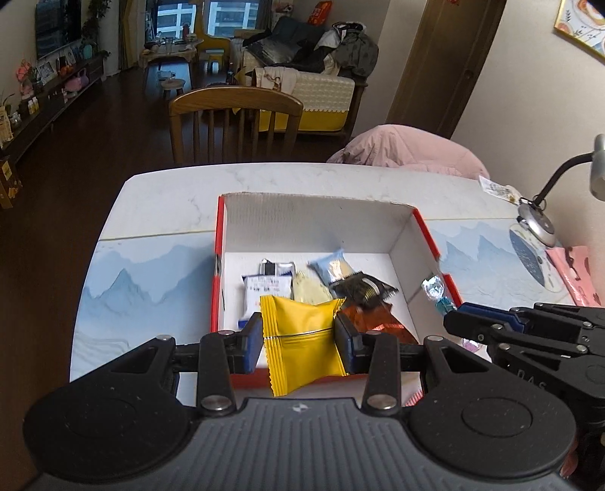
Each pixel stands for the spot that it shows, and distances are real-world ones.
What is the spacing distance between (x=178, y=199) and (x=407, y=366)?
0.468 metres

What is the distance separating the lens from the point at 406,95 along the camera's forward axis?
1980 mm

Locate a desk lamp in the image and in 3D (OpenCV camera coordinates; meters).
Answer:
[537,223], at (0.734, -0.088, 0.641)

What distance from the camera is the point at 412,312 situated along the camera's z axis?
0.388m

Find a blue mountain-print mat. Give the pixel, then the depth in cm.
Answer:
(148,272), 36.2 cm

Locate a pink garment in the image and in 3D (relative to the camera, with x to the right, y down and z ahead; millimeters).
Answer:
(408,151), at (346, -317, 811)

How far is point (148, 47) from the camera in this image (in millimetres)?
2315

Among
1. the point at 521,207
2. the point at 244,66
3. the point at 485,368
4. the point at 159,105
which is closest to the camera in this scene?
the point at 485,368

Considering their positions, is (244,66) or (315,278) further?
(244,66)

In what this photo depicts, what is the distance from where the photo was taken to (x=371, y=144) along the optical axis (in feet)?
2.679

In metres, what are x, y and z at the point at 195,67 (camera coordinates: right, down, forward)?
(-1.454, -2.591, 3.170)

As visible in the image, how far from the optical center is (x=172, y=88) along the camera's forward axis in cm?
234.3

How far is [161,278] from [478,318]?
37.2cm

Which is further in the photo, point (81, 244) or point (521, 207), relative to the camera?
point (81, 244)

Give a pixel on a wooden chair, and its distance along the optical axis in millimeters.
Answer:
(236, 99), 814 millimeters

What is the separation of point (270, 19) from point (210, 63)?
1190 mm

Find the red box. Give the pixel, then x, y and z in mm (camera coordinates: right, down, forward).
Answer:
(431, 242), at (177, -13, 350)

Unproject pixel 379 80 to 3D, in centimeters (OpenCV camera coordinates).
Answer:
(61.5, -131.9, 182.8)

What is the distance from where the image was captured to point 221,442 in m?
0.046

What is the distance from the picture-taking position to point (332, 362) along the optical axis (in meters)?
0.142

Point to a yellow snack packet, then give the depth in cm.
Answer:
(304, 340), 13.9 cm

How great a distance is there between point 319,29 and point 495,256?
264.2 cm

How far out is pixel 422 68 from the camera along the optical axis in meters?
1.790
